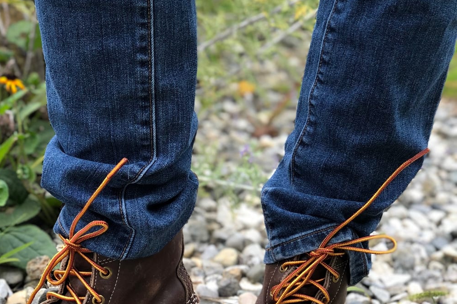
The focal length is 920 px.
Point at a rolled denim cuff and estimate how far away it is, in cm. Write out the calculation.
Position in the image: (314, 243)
Opposite edges: (270, 243), (371, 256)
Size in pixels = sqrt((371 - 270)^2 + (256 - 243)^2) = 102 px
Real size: about 9.9 cm
Distance = focal length * real size / size in pixels = 920 * 9.9 / 102 = 89.3 cm
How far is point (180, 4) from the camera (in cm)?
80.5
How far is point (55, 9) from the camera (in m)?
0.80
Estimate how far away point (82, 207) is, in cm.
85.8
